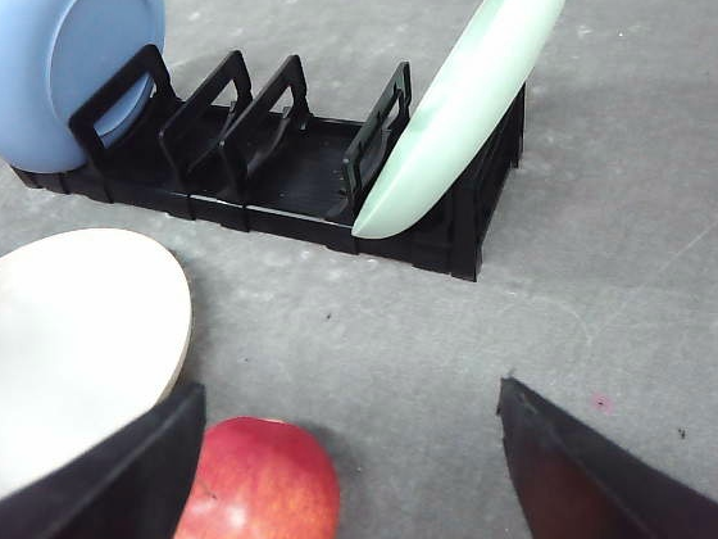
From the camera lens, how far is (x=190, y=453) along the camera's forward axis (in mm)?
114

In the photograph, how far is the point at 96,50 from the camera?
42.8 cm

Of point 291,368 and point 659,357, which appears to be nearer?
point 659,357

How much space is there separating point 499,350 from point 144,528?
264 mm

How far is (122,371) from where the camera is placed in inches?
14.52

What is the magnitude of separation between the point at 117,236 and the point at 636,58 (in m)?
0.433

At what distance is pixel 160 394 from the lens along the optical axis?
0.331 meters

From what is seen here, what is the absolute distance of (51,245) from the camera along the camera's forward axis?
0.426 meters

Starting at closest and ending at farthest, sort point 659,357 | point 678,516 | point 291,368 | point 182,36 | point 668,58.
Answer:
1. point 678,516
2. point 659,357
3. point 291,368
4. point 668,58
5. point 182,36

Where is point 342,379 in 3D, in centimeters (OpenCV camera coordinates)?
(-0.9, 6.4, 33.8)

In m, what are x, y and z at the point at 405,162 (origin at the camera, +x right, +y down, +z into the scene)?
(0.022, -0.051, 0.274)

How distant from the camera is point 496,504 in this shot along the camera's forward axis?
0.926ft

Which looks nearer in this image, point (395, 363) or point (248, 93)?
point (395, 363)

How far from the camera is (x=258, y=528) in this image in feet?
0.752

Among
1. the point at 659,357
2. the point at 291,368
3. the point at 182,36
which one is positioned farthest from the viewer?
the point at 182,36

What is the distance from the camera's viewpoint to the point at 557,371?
0.318 meters

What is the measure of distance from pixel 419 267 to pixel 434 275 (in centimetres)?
1.1

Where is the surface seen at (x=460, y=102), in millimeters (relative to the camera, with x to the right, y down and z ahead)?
(44, -72, 251)

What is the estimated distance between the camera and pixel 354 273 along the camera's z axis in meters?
0.386

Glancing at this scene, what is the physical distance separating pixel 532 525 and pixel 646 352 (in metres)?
0.241

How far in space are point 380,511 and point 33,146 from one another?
347mm

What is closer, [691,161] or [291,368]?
[291,368]

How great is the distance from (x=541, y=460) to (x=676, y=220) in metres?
0.321
